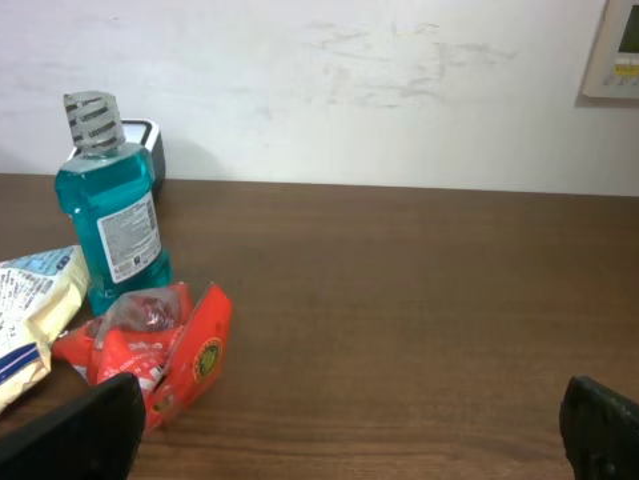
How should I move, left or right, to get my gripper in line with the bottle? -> left
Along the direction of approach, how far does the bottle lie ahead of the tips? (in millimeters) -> 216
